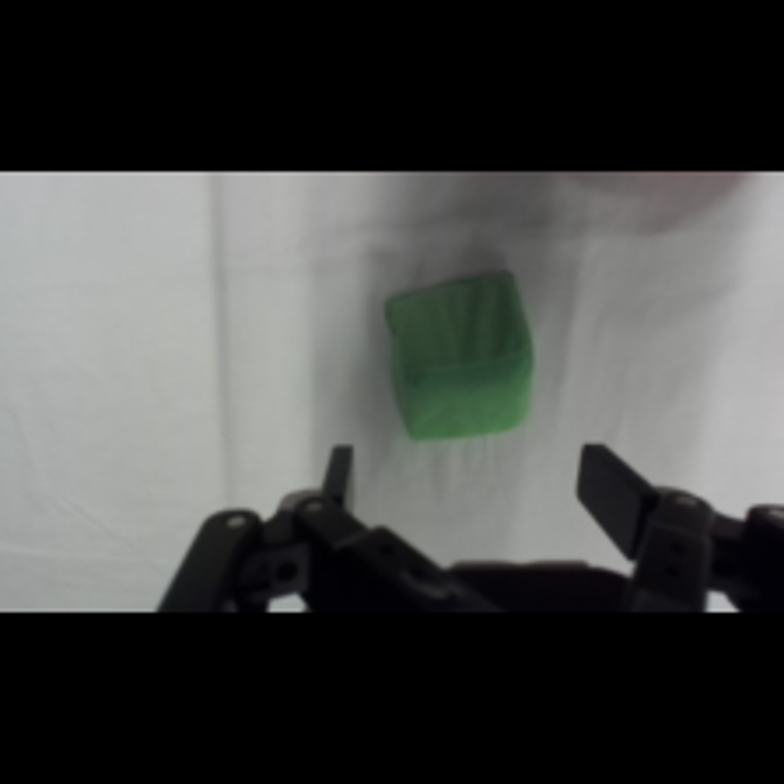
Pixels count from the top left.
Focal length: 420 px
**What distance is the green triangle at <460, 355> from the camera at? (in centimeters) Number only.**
24.0

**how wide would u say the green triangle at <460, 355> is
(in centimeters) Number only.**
7.9

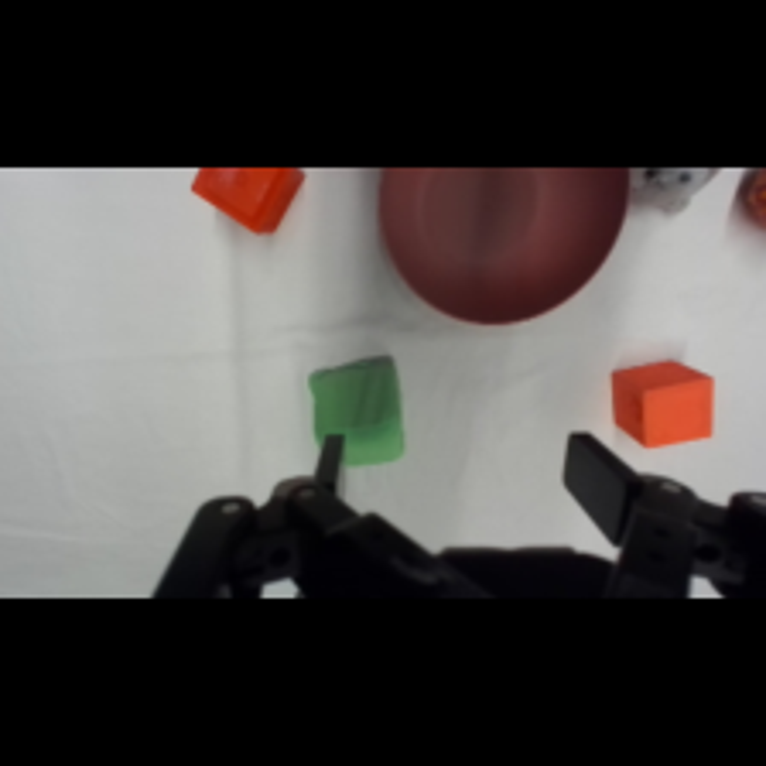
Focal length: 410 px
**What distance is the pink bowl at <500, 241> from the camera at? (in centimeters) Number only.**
34.9

